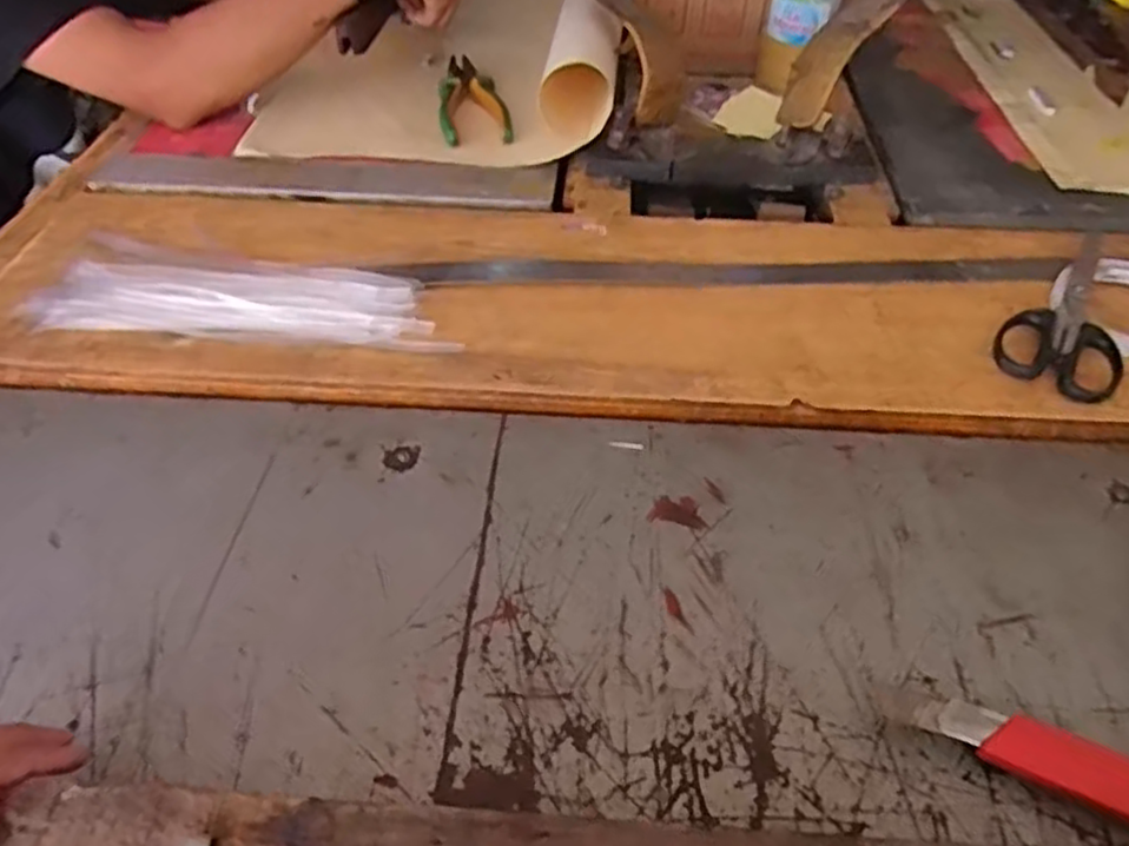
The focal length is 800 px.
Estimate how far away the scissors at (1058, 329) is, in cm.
55.3
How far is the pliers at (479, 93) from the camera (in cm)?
79.0
